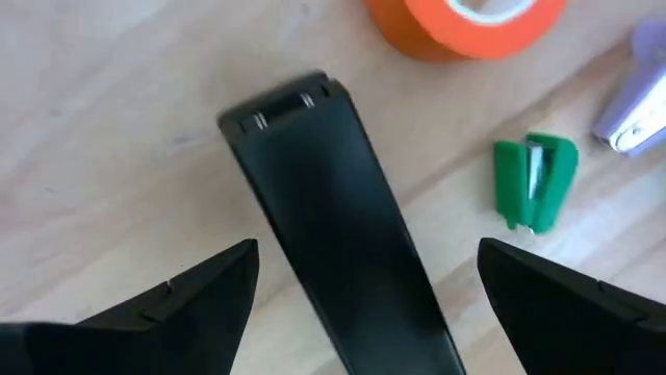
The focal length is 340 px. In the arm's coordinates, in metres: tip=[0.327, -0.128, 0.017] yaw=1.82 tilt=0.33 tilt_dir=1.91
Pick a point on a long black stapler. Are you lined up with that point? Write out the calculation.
Long black stapler: at (333, 229)
Spot straight below the gripper: (367, 249)
Gap right in the picture ≈ -0.013 m
Gap up in the picture ≈ 0.013 m
Picture right, in the arm's axes = (cos(yaw), sin(yaw)) = (cos(1.82), sin(1.82)) = (-0.247, 0.969)
Picture up, in the arm's axes = (-sin(yaw), cos(yaw)) = (-0.969, -0.247)
Move = gap right · picture right + gap up · picture up = -0.013 · (-0.247, 0.969) + 0.013 · (-0.969, -0.247) = (-0.009, -0.016) m
New position = tip + move = (0.327, -0.128) + (-0.009, -0.016) = (0.318, -0.144) m
Distance to move = √((-0.009)² + (-0.016)²) = 0.018 m
Lined up (within 0.02 m)? 0.018 < 0.02, so yes
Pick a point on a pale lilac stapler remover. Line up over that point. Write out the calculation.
Pale lilac stapler remover: at (634, 89)
Spot straight below the gripper: (367, 249)
Gap right in the picture ≈ 0.115 m
Gap up in the picture ≈ 0.049 m
Picture right, in the arm's axes = (cos(yaw), sin(yaw)) = (cos(1.82), sin(1.82)) = (-0.247, 0.969)
Picture up, in the arm's axes = (-sin(yaw), cos(yaw)) = (-0.969, -0.247)
Move = gap right · picture right + gap up · picture up = 0.115 · (-0.247, 0.969) + 0.049 · (-0.969, -0.247) = (-0.076, 0.099) m
New position = tip + move = (0.327, -0.128) + (-0.076, 0.099) = (0.251, -0.029) m
Distance to move = √((-0.076)² + 0.099²) = 0.125 m
Already lined up (within 0.02 m)? 0.125 ≥ 0.02, so no
